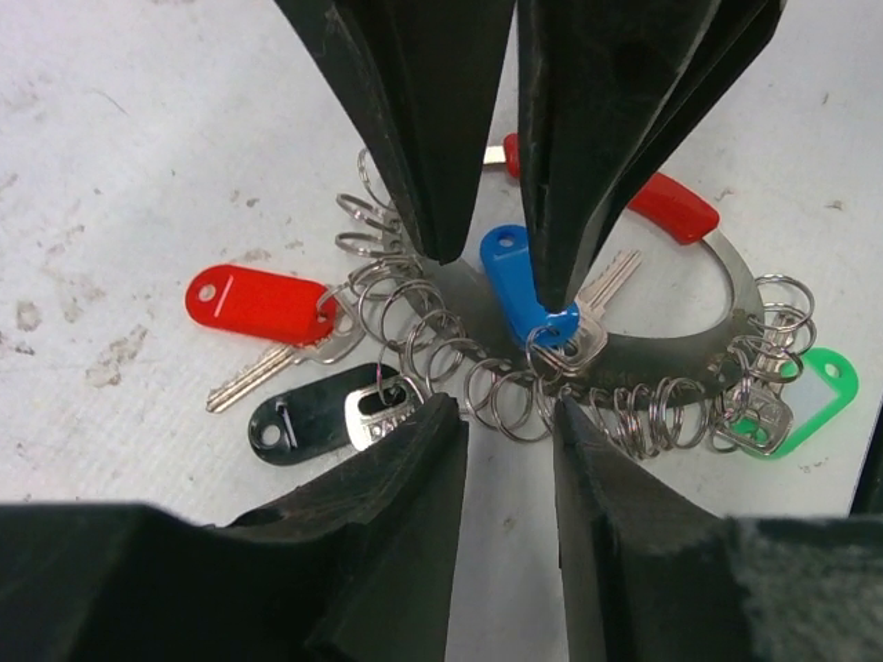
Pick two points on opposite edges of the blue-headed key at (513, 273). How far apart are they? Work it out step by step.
Actual span ≈ 4.5 cm
Edges: (487, 235), (561, 345)
Span in pixels = √((561 - 487)² + (345 - 235)²) = 133 px
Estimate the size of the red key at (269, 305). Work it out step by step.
Actual span ≈ 4.8 cm
Edges: (188, 288), (334, 319)
Span in pixels = √((334 - 188)² + (319 - 288)²) = 149 px
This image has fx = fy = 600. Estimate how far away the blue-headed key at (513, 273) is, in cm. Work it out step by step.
Distance = focal length · actual span / span in pixels = 600 · 4.5 / 133 = 20.3 cm
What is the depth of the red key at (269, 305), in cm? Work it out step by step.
Distance = focal length · actual span / span in pixels = 600 · 4.8 / 149 = 19.3 cm
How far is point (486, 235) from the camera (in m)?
0.204
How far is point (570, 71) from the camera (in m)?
0.083
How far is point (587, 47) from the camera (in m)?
0.078
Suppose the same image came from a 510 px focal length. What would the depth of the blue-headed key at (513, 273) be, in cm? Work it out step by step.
Distance = focal length · actual span / span in pixels = 510 · 4.5 / 133 = 17.3 cm
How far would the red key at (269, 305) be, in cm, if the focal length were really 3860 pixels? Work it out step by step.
Distance = focal length · actual span / span in pixels = 3860 · 4.8 / 149 = 124.3 cm
